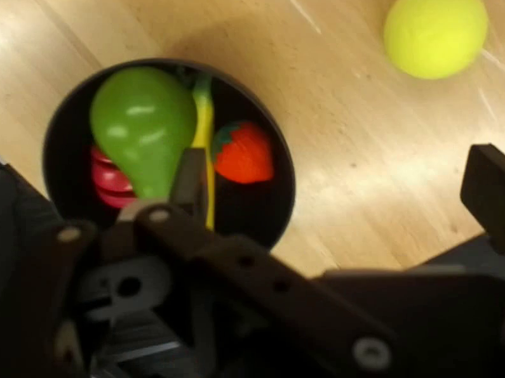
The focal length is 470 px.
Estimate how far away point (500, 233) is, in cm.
14.0
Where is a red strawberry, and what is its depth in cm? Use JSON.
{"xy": [245, 152], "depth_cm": 32.2}
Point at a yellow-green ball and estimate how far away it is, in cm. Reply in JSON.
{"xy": [435, 30], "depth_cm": 27.0}
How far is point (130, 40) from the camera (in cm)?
33.9
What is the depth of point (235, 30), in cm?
33.2
